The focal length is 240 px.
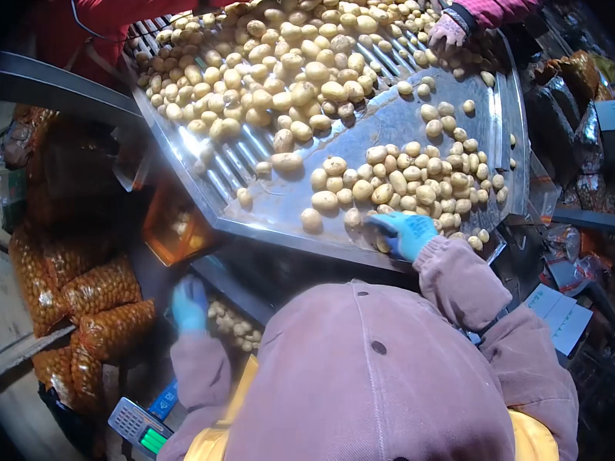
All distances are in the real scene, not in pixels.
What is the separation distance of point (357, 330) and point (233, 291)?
0.50 m

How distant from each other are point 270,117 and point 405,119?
29.6 centimetres

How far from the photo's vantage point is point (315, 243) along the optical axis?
0.47 metres

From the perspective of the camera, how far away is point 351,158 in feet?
1.56

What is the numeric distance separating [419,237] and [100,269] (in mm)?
1626

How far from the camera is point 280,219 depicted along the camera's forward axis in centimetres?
49.6

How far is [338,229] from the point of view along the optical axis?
0.50 m

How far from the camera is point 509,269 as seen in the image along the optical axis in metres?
1.04

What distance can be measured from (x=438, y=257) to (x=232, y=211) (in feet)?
1.36

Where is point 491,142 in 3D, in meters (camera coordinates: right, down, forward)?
(0.474, -0.233, 0.439)

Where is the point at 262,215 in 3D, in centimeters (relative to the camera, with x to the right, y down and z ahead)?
(-9.6, -3.1, 49.9)

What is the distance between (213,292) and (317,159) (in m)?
0.58

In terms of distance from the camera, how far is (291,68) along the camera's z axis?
412 mm

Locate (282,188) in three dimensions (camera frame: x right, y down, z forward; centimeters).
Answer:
(-5.2, -8.8, 49.1)

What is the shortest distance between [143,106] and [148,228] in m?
0.44

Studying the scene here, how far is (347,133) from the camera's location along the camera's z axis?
46.4 cm

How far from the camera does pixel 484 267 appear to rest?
0.944 feet

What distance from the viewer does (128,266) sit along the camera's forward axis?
1.28 meters
